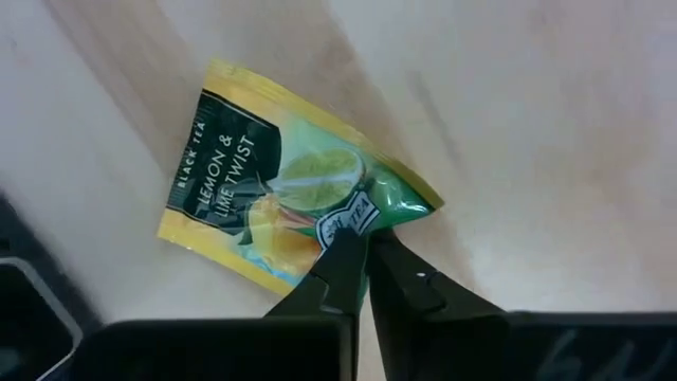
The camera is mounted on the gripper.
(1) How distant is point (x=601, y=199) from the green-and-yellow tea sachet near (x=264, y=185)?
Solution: Approximately 0.093 m.
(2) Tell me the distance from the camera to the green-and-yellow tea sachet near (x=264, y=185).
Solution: Approximately 0.100 m.
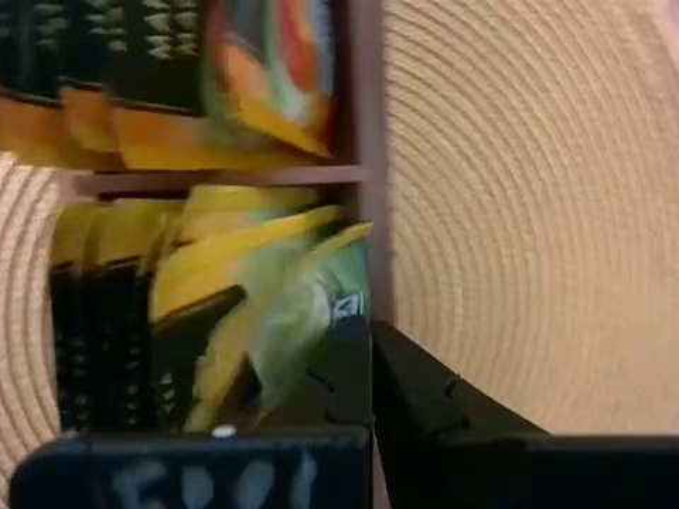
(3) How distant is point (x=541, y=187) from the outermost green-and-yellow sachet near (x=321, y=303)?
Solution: Approximately 0.121 m.
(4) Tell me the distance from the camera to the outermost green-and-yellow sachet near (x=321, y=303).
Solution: Approximately 0.099 m.
